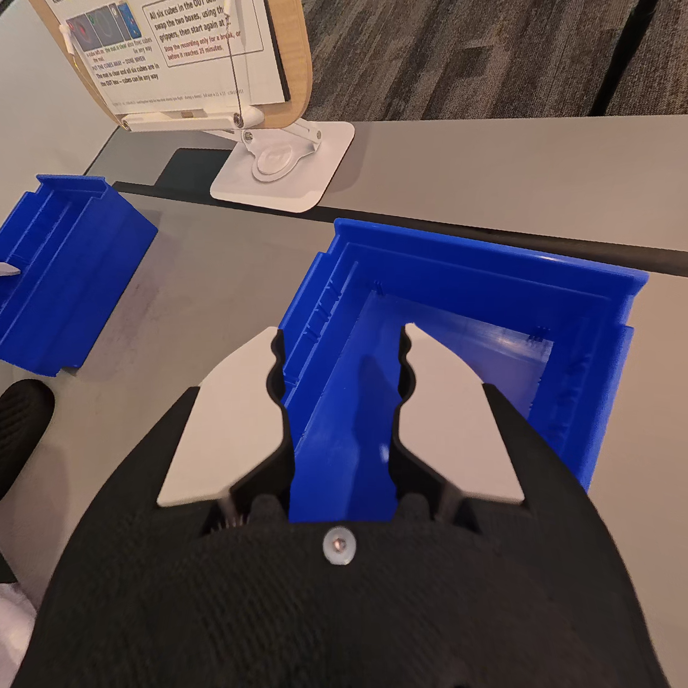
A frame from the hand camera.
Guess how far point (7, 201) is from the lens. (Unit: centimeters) ~197.8 centimeters
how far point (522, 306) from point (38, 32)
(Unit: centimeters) ~337.1 centimeters
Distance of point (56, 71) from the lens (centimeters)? ~199.2 centimeters
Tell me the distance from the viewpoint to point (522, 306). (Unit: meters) ~0.234 meters
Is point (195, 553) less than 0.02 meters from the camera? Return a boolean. false
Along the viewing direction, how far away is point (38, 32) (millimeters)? ~1887 millimeters
